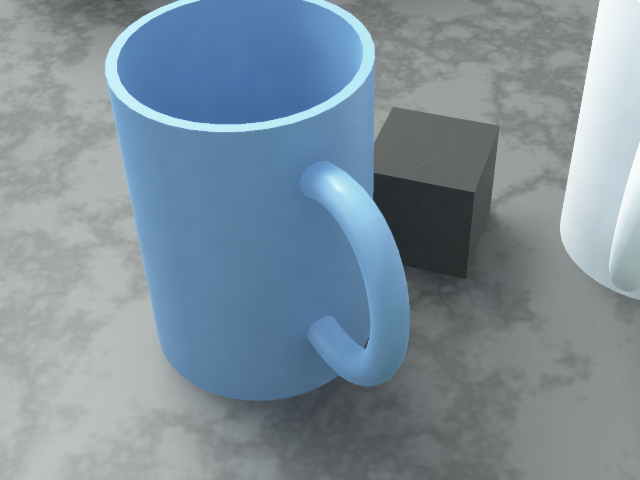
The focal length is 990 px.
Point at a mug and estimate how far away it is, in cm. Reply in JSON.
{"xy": [257, 193], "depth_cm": 24.4}
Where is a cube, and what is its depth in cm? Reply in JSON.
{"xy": [435, 187], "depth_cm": 31.3}
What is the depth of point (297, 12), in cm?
28.2
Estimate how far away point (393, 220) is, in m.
0.33
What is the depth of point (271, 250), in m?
0.26
